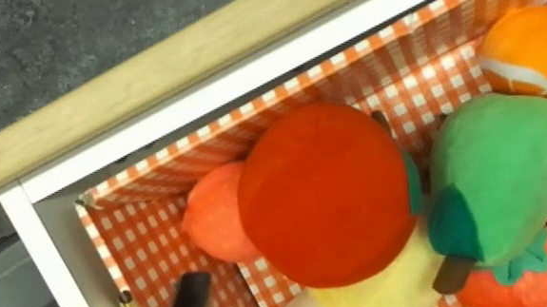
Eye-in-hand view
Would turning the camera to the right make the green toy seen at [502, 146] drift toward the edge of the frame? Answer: no
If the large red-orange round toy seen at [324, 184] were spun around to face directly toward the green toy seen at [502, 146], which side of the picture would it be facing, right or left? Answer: right
